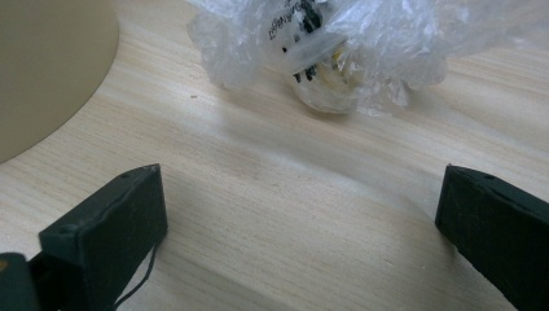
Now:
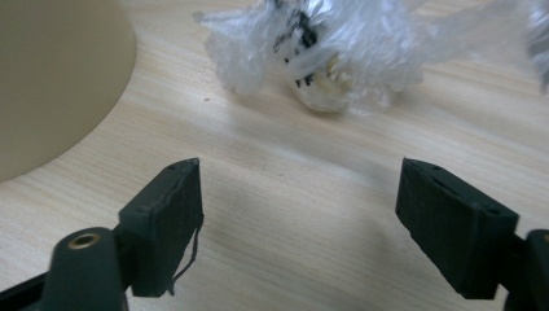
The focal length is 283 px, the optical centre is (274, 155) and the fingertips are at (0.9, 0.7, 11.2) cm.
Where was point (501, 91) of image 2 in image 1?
[531, 96]
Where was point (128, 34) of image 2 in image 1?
[110, 23]
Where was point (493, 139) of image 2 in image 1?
[524, 150]
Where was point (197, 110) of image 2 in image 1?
[182, 108]
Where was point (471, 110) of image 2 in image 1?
[497, 117]
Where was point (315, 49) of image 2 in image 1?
[319, 34]
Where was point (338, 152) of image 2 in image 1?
[343, 160]
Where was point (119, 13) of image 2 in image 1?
[103, 1]
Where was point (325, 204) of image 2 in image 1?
[327, 221]
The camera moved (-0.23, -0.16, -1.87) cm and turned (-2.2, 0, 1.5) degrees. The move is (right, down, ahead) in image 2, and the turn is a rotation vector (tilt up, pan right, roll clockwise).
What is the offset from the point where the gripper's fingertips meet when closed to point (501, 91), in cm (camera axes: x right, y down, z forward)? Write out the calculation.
Same point in image 1: (531, 96)
Lens distortion: small
Corrected for the turn = (531, 96) rotated by (2.2, 0, -1.5) degrees = (532, 78)
Disparity in x = 532 - 501 = 31 px
Pixels from centre = 532 - 274 = 258 px
Depth = (focal length × move right - pixels from centre × move ahead) / disparity = (283 × (-0.23) - 258 × (-1.87)) / 31 = (-65.09 - (-482.46)) / 31 = 417.37 / 31 = 13.5 cm
Right of the camera ≈ 11.0 cm
Down from the camera ≈ -3.1 cm
Offset = (right, down, depth) - fingertips = (11.0, -3.1, 13.5) - (0.9, 0.7, 11.2) = (10.1, -3.8, 2.3) cm
Between the fingers? no
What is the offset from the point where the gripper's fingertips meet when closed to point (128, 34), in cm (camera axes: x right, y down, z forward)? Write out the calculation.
Same point in image 1: (110, 23)
Lens distortion: small
Corrected for the turn = (110, 23) rotated by (2.2, 0, -1.5) degrees = (103, 14)
Disparity in x = 103 - 128 = -25 px
Pixels from centre = 103 - 274 = -171 px
Depth = (focal length × move right - pixels from centre × move ahead) / disparity = (283 × (-0.23) - (-171) × (-1.87)) / (-25) = (-65.09 - 319.77) / (-25) = -384.86 / (-25) = 15.4 cm
Right of the camera = (x - centre x) × depth / focal length = (128 - 274) × 15.4 / 283 = -7.9 cm
Down from the camera = (y - centre y) × depth / focal length = (34 - 155) × 15.4 / 283 = -6.6 cm
Offset = (right, down, depth) - fingertips = (-7.9, -6.6, 15.4) - (0.9, 0.7, 11.2) = (-8.8, -7.3, 4.2) cm
Between the fingers? no
